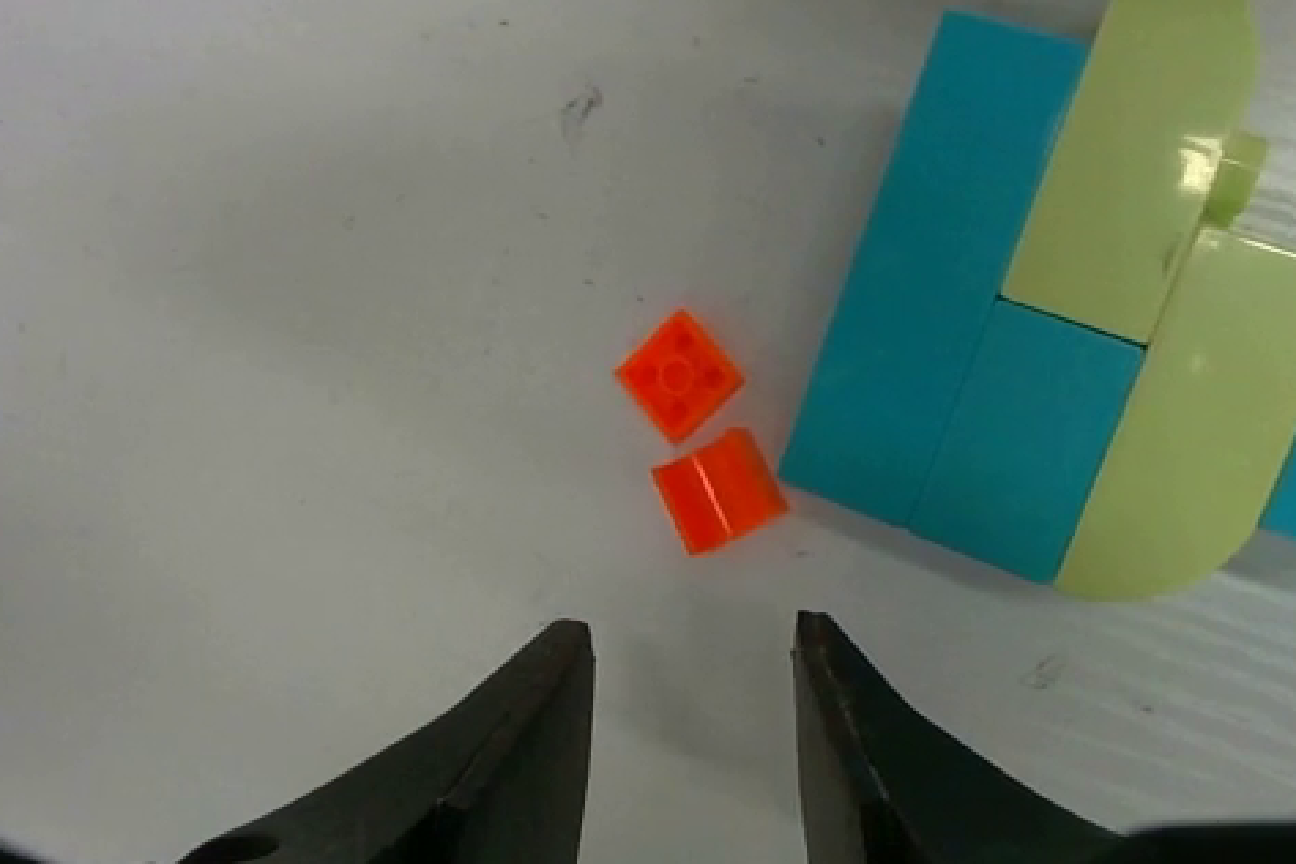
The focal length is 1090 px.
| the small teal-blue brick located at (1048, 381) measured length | 3 centimetres |
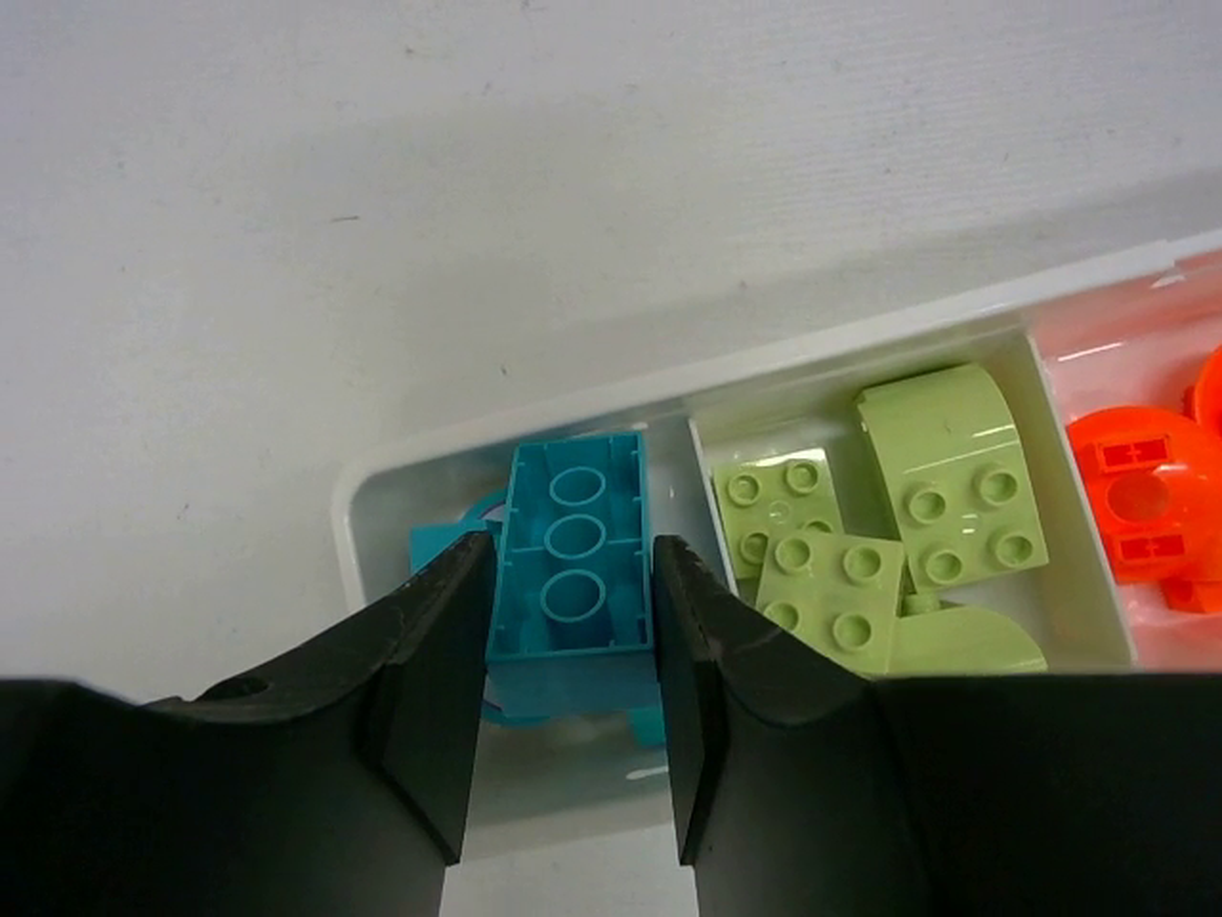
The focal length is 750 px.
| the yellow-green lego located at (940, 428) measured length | 5 centimetres |
